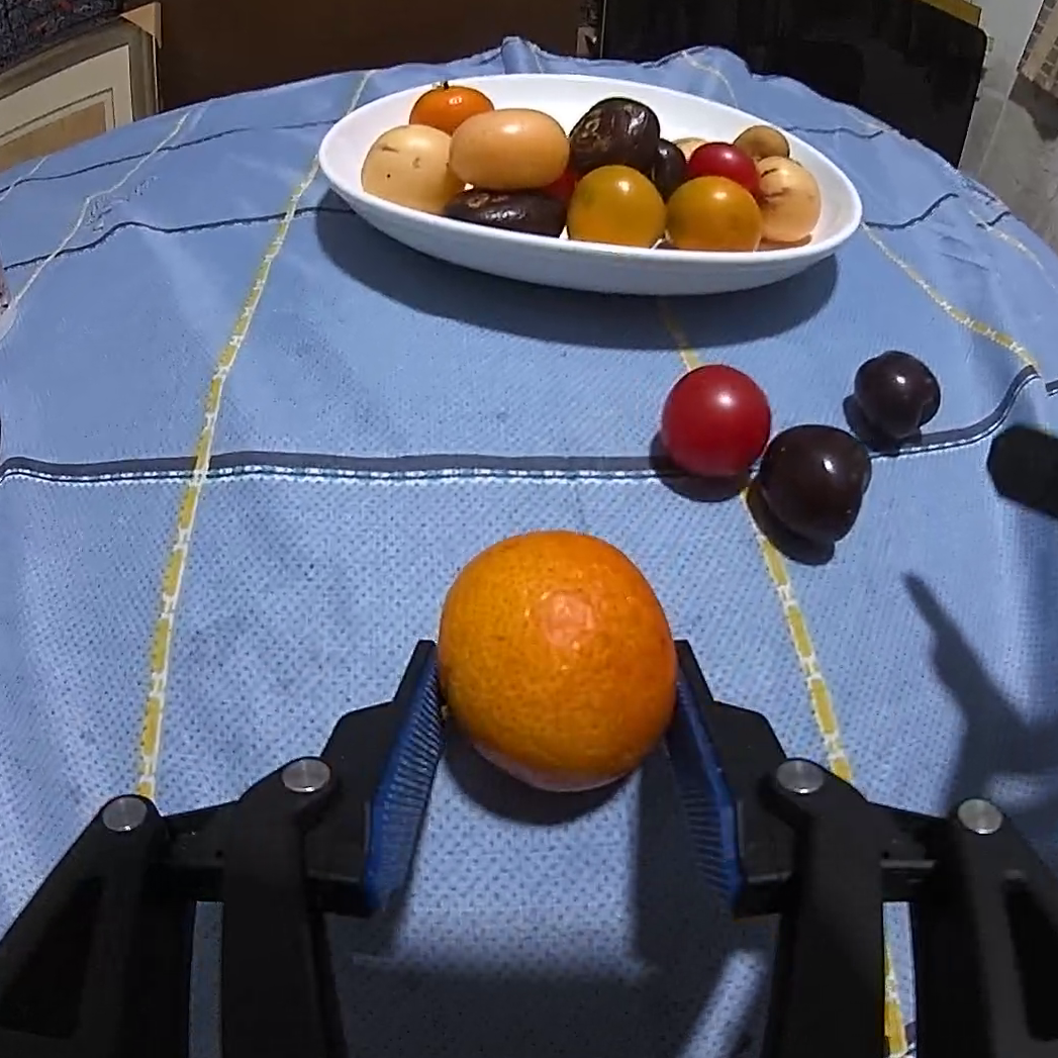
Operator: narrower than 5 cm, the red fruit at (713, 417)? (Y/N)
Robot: Y
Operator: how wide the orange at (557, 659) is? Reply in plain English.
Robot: Something like 3.8 cm.
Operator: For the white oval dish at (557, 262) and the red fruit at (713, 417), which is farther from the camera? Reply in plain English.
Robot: That's the white oval dish.
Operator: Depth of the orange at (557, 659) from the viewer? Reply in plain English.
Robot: The depth is 8.9 cm.
